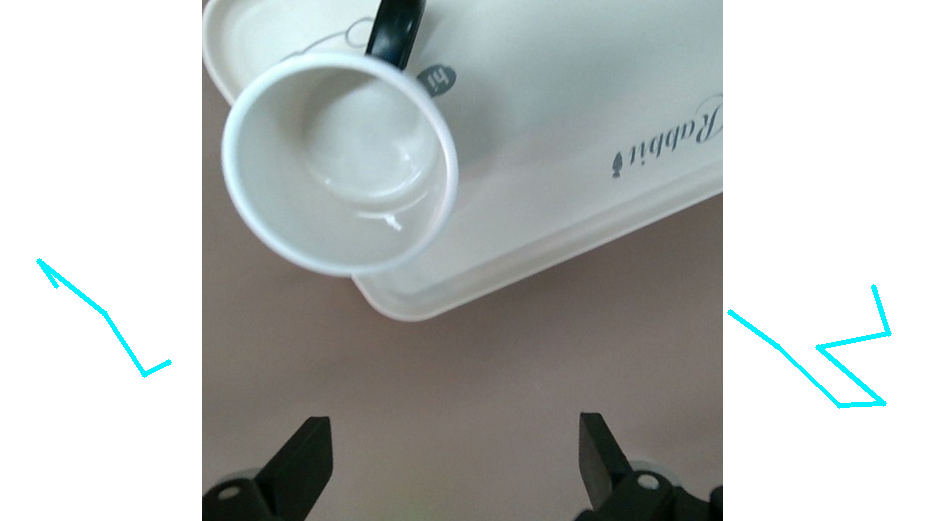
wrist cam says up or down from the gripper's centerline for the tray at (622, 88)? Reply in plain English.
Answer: Needs to go up.
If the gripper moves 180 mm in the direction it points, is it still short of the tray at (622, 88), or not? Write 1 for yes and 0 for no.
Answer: 0
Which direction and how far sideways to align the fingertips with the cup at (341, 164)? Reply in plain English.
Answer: Just about 78 mm to the left.
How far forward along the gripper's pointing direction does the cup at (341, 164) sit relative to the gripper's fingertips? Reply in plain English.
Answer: 104 mm in the pointing direction.
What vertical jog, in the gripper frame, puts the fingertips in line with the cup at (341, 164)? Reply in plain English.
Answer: 115 mm up in the tool frame.
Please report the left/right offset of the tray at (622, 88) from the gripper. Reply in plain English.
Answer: Estimate: 96 mm to the right.
